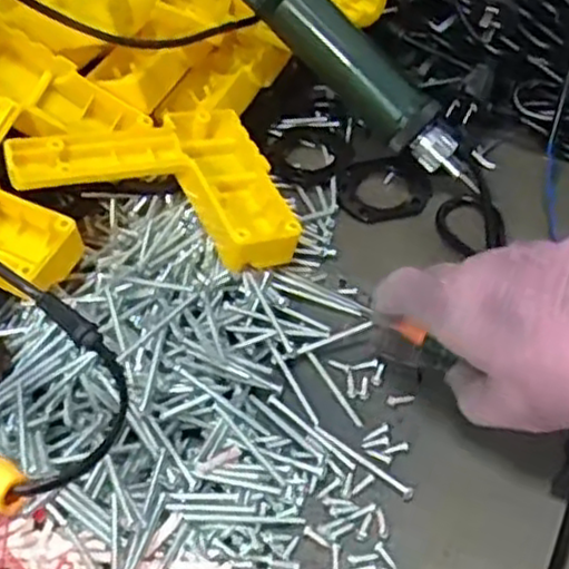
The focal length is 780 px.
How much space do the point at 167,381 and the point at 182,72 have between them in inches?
9.54

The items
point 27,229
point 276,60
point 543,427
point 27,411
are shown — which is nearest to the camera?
point 543,427

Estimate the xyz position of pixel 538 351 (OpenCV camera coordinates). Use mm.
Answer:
(108, 28, 329)

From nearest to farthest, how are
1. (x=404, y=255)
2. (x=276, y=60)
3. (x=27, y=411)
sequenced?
(x=27, y=411)
(x=404, y=255)
(x=276, y=60)

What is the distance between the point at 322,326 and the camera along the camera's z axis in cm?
43.6

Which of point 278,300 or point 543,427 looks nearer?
point 543,427

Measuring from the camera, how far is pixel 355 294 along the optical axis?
1.488 feet

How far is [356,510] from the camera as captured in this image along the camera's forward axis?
14.23 inches

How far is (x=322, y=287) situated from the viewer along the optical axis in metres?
0.457

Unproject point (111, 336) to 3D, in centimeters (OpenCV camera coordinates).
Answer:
(-8.8, 2.7, 40.6)

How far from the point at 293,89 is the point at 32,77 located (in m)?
0.179

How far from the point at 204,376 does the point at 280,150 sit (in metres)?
0.198

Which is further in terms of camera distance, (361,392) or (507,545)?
(361,392)

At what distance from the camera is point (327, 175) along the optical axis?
0.522 m

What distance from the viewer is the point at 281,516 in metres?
0.359

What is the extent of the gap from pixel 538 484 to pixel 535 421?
0.148 ft

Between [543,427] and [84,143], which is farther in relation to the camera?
[84,143]

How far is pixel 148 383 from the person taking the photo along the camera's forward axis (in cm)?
38.3

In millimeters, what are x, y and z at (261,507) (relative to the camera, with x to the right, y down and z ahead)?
(-10, 101, 360)

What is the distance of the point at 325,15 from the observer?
0.491m

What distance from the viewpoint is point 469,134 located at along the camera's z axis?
21.80 inches

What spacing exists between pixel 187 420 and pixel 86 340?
0.266ft

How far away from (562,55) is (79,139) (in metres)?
0.318
